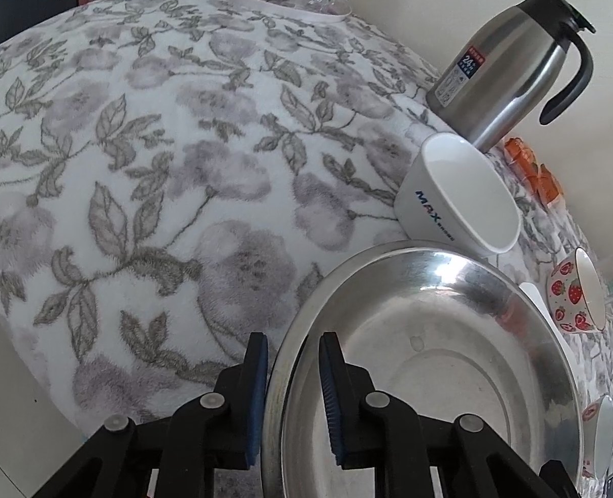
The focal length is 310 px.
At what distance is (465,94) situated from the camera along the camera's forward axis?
333 mm

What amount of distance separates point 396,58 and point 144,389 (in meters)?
0.551

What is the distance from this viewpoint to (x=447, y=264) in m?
0.179

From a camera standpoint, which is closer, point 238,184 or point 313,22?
point 238,184

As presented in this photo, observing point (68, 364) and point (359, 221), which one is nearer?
point (68, 364)

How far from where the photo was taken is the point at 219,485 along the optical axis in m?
0.125

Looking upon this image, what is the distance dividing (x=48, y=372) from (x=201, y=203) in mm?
145

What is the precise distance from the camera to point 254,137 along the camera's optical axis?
0.238 metres

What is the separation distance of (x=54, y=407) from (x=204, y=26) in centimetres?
41.2

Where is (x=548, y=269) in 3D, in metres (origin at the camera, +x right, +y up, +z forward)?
(0.335, -0.024, 0.335)

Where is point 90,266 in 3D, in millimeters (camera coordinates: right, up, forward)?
(-127, -9, 152)

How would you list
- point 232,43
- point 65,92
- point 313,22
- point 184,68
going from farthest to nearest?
point 313,22 → point 232,43 → point 184,68 → point 65,92

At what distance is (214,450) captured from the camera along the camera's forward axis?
0.199 ft

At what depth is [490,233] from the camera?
24.4cm

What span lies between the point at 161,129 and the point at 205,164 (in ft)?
0.169

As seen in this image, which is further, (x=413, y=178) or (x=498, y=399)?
(x=413, y=178)

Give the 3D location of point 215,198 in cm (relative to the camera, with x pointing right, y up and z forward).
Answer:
(-6.1, 3.4, 20.2)

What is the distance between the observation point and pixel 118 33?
9.88 inches

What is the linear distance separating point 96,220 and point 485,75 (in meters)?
0.431

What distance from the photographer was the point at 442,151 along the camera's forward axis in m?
0.251

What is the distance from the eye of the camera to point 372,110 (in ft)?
0.997

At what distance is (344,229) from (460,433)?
0.179 m

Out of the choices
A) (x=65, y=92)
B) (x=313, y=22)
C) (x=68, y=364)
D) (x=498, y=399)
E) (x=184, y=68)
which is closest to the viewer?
(x=68, y=364)
